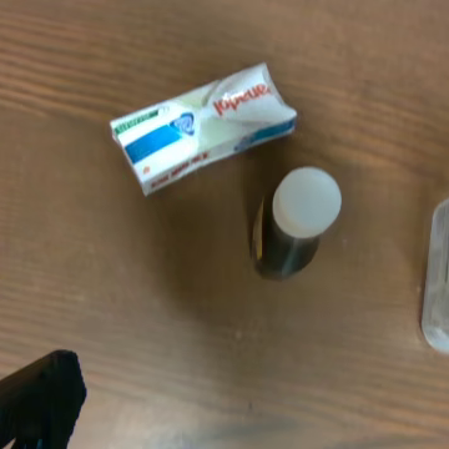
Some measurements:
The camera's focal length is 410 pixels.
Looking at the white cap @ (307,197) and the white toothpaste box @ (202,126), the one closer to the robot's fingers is the white cap.
